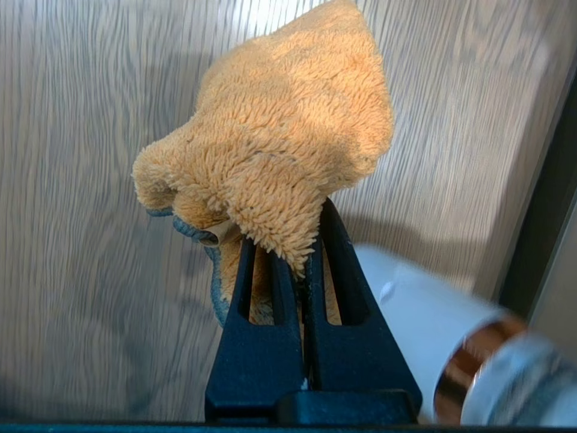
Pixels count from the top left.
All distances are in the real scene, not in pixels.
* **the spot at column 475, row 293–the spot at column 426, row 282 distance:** 0.234 m
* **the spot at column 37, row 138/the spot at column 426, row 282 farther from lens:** the spot at column 37, row 138
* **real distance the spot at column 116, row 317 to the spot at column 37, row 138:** 0.206 m
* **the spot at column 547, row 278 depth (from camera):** 0.377 m
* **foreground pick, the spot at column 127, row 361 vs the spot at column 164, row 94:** the spot at column 164, row 94
